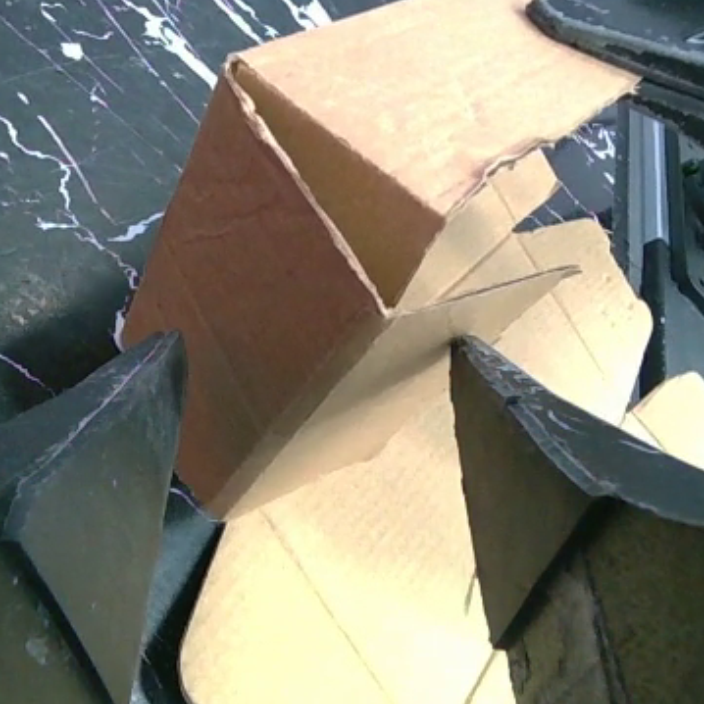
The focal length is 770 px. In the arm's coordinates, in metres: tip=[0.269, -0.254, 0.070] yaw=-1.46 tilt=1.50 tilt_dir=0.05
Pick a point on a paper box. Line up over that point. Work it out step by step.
Paper box: at (361, 179)
Where the gripper would land: (312, 355)
Offset right in the image ≈ -0.015 m (measured parallel to the ground, though from here the point appears right of the landing spot)
Offset up in the image ≈ 0.015 m
Image right, in the arm's axes = (cos(yaw), sin(yaw)) = (cos(-1.46), sin(-1.46)) = (0.111, -0.994)
Image up, in the arm's axes = (-sin(yaw), cos(yaw)) = (0.994, 0.111)
Move = offset right * image right + offset up * image up = -0.015 * (0.111, -0.994) + 0.015 * (0.994, 0.111) = (0.013, 0.017) m
Goal = tip + move = (0.269, -0.254) + (0.013, 0.017) = (0.282, -0.237) m
Distance to move = sqrt(0.013^2 + 0.017^2) = 0.021 m
Lined up already (within 0.02 m)? 0.021 >= 0.02, so no
